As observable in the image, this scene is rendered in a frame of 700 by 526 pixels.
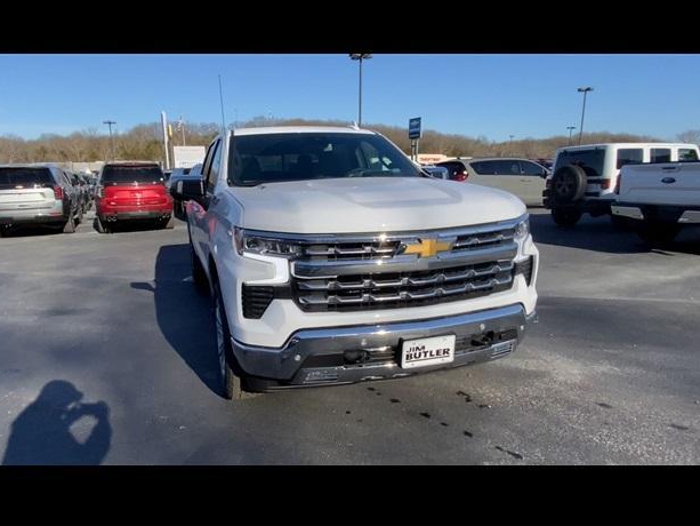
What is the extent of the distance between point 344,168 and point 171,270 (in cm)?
458

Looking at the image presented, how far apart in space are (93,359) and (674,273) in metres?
7.55

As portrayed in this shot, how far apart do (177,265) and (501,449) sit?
6.43m

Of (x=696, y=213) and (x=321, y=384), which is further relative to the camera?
(x=696, y=213)

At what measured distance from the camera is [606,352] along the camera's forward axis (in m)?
4.07

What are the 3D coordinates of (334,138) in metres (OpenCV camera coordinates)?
(-0.14, -1.12, 4.33)

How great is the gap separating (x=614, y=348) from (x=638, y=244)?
643cm

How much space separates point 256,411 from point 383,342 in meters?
1.16

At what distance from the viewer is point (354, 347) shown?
249 cm

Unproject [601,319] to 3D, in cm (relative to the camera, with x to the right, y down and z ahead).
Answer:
(260, 59, 496)

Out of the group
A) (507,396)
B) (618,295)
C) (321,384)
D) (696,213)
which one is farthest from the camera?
(696,213)

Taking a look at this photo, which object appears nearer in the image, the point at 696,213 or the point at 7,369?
the point at 7,369

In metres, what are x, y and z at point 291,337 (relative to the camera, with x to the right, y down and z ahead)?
(-0.30, 0.39, 2.50)

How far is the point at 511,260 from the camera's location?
2.95 meters

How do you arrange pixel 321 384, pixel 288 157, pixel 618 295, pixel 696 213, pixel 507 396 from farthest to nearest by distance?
pixel 696 213 > pixel 618 295 > pixel 288 157 > pixel 507 396 > pixel 321 384

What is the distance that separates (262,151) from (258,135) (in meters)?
0.29

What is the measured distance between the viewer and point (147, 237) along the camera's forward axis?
37.6 ft

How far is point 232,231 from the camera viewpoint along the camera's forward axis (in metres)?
2.77

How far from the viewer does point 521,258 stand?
3.02 m

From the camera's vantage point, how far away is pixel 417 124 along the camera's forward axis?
2275cm

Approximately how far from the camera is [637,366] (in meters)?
3.80

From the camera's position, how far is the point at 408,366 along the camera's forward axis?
2583 millimetres

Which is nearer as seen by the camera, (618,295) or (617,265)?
(618,295)
